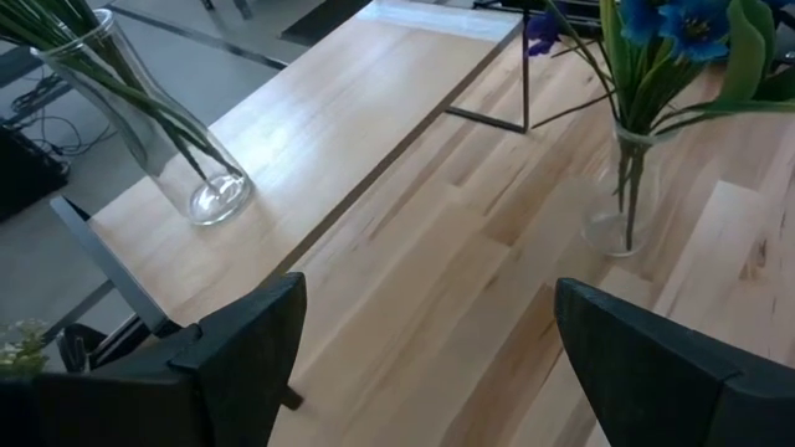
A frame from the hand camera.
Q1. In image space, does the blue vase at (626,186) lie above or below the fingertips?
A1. The blue vase at (626,186) appears above the fingertips in the picture.

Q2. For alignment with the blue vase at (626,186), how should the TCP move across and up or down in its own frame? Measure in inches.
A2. It's 6.9 in to the right and 1.0 in down.

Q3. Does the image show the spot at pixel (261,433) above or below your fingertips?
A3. The spot at pixel (261,433) appears below the fingertips in the image.

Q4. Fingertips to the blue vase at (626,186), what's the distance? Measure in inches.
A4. Around 11.2 in to the blue vase at (626,186).

